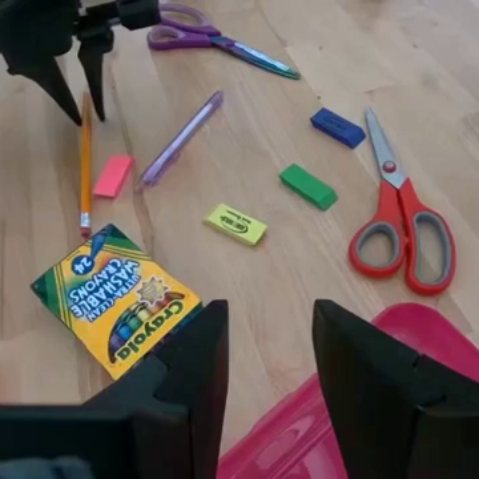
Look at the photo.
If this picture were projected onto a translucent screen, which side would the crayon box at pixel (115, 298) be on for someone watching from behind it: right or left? right
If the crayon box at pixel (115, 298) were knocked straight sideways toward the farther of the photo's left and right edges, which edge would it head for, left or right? right
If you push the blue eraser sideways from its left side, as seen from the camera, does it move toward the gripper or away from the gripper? away from the gripper
